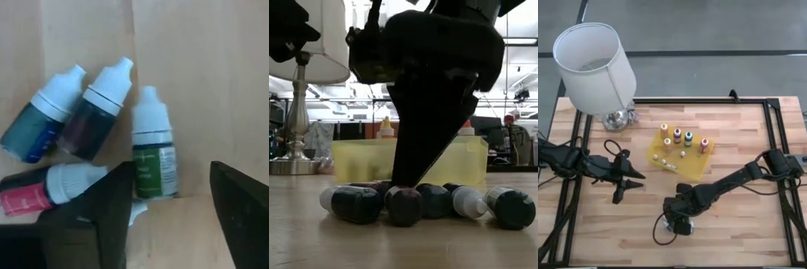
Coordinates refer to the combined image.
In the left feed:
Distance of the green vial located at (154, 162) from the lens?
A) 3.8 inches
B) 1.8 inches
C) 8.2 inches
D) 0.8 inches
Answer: A) 3.8 inches
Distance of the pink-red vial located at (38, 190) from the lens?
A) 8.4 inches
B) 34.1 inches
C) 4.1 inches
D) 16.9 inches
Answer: C) 4.1 inches
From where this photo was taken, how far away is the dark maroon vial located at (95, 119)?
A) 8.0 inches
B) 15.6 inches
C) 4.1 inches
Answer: C) 4.1 inches
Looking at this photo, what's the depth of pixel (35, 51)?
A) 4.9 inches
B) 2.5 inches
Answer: A) 4.9 inches
